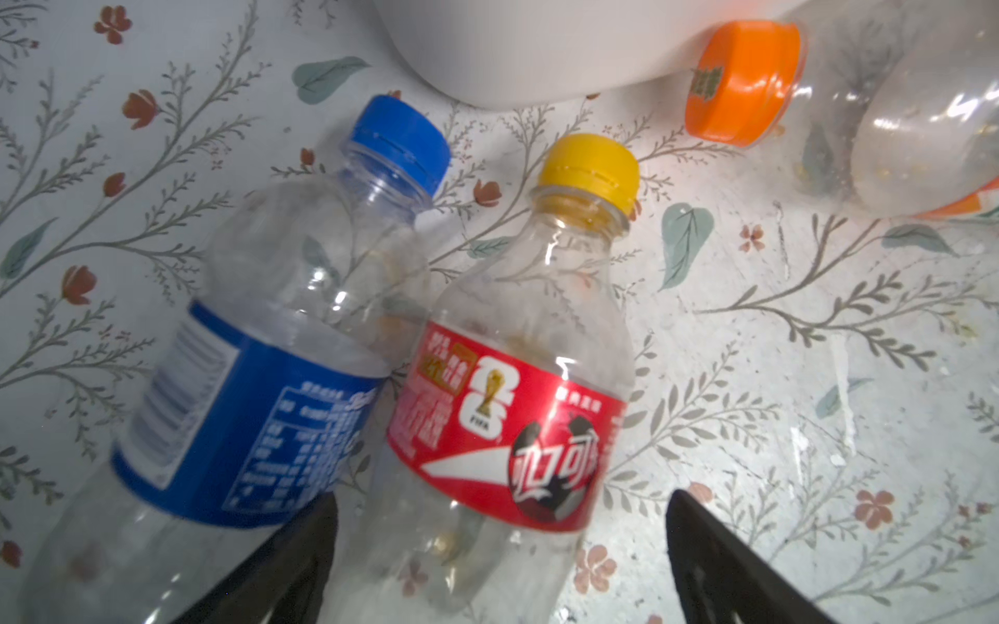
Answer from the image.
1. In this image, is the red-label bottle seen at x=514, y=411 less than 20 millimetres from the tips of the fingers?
No.
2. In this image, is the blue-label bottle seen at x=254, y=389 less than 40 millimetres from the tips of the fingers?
No.
